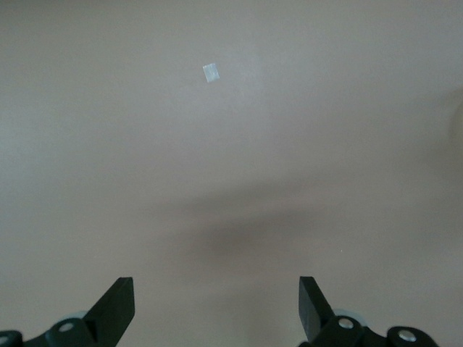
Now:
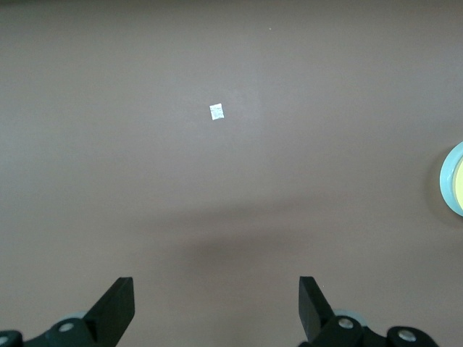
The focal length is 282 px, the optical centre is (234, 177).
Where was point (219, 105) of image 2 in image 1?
[213, 65]
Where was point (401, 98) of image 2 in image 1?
[419, 34]
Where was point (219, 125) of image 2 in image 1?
[216, 87]
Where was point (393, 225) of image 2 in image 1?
[414, 181]
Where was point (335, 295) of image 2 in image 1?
[354, 259]
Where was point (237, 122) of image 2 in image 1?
[234, 82]
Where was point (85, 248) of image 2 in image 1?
[92, 229]
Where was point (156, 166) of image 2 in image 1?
[152, 139]
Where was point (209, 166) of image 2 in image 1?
[208, 134]
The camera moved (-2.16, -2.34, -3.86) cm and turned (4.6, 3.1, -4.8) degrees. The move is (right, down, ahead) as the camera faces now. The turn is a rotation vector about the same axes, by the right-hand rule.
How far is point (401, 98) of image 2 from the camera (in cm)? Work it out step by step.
Match in image 1: (419, 34)
Lens distortion: small
Without the rotation = (419, 34) rotated by (-4.6, -3.1, 4.8) degrees = (402, 80)
Parallax in y = 80 - 98 = -18 px
Pixels from centre = 80 - 177 = -97 px
Depth = (focal length * move down - pixels from centre * move ahead) / parallax = (282 * (-2.34) - (-97) * (-3.86)) / (-18) = (-659.88 - 374.42) / (-18) = -1034.3 / (-18) = 57.5 cm
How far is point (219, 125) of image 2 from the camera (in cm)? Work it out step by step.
Match in image 1: (216, 87)
Lens distortion: small
Without the rotation = (216, 87) rotated by (-4.6, -3.1, 4.8) degrees = (208, 109)
Parallax in y = 109 - 125 = -16 px
Pixels from centre = 109 - 177 = -68 px
Depth = (focal length * move down - pixels from centre * move ahead) / parallax = (282 * (-2.34) - (-68) * (-3.86)) / (-16) = (-659.88 - 262.48) / (-16) = -922.36 / (-16) = 57.6 cm
